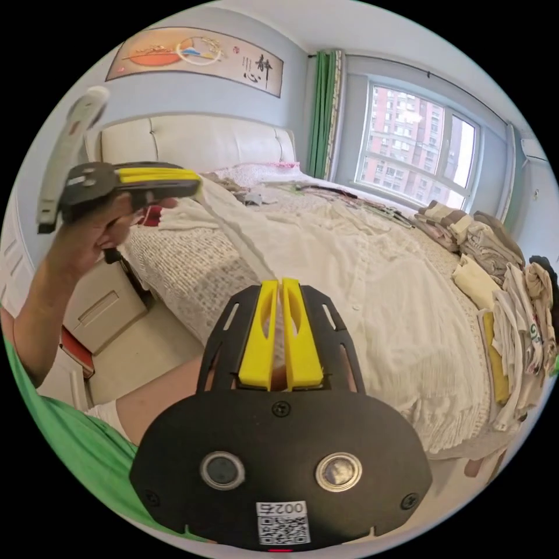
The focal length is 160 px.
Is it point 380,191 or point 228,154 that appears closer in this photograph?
point 228,154

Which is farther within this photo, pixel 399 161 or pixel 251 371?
pixel 399 161

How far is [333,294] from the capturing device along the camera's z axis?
0.305 meters

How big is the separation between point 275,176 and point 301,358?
1662 millimetres

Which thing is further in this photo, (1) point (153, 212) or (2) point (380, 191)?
(2) point (380, 191)

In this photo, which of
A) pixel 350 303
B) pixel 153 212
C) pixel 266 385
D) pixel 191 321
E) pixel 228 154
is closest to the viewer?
pixel 266 385

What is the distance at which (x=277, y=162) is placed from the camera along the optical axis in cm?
149.1

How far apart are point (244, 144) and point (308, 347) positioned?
1.658m

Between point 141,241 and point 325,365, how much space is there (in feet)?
2.284

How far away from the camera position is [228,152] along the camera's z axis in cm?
101.9

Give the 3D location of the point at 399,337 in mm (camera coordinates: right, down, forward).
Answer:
(213, 97, 240)

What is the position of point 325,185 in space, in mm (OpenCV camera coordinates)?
(414, -909, 1329)

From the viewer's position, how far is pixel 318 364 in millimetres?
64

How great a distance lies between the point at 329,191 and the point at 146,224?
1.291 m

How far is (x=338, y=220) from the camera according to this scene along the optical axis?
0.616m

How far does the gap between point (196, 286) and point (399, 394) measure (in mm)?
439

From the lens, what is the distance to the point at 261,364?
6.4cm

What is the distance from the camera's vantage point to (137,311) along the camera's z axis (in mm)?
853

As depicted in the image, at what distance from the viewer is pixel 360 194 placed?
1299 millimetres

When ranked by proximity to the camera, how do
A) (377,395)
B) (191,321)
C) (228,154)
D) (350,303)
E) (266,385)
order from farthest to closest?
1. (228,154)
2. (191,321)
3. (350,303)
4. (377,395)
5. (266,385)

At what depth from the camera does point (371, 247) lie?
0.494 m

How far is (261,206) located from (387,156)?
8.004 feet

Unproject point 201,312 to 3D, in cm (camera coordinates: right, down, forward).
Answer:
(-17.4, 6.3, 32.7)
